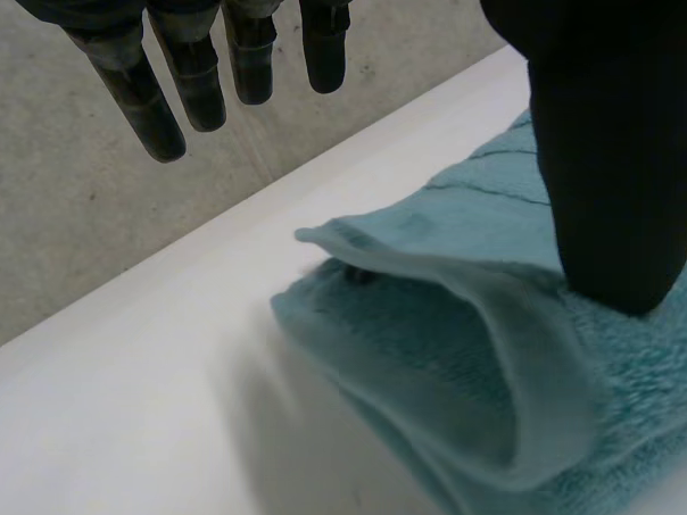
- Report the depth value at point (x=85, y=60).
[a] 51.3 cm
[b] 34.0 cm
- a
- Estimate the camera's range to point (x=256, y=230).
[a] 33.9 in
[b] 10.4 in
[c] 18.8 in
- c
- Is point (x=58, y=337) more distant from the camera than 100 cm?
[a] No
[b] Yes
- a
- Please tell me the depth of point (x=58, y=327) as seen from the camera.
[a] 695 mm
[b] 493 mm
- b
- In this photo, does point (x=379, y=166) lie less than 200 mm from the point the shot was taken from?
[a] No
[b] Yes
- a
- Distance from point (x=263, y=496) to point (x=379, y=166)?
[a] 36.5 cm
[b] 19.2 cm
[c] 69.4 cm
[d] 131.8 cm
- a
